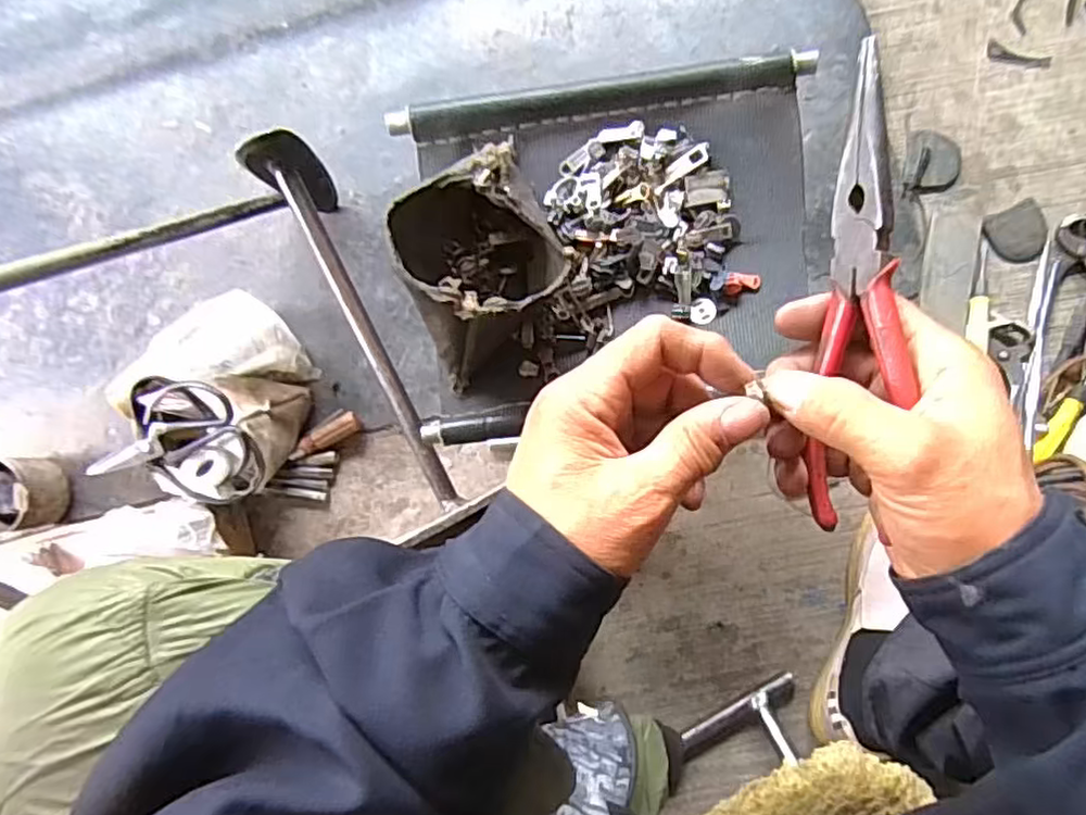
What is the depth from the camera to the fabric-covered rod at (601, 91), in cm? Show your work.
Edge pixels: (386, 129), (816, 69)
Real size across the line of sight ≈ 29.1 cm
Size in pixels = √((816 - 386)² + (129 - 69)²) = 434 px
Focal length ≈ 700 px
Depth = focal length · real size / size in pixels = 700 · 29.1 / 434 = 46.9 cm
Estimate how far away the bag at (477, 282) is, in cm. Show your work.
Edge pixels: (436, 176), (517, 337)
Real size across the line of sight ≈ 11.8 cm
Size in pixels = √((517 - 436)² + (337 - 176)²) = 180 px
Depth = focal length · real size / size in pixels = 700 · 11.8 / 180 = 45.9 cm
